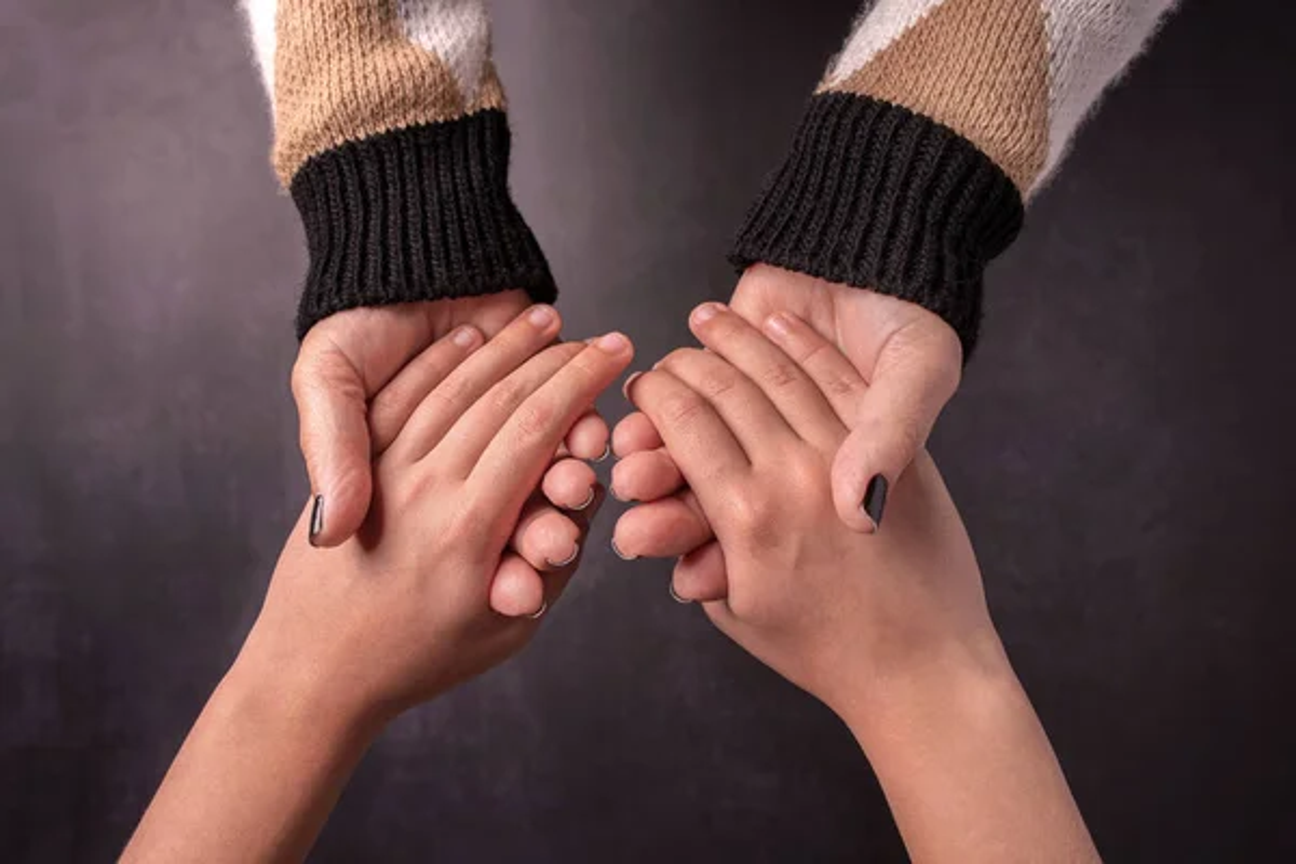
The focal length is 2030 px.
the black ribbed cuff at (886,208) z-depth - 774 millimeters
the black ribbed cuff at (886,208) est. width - 95 millimeters
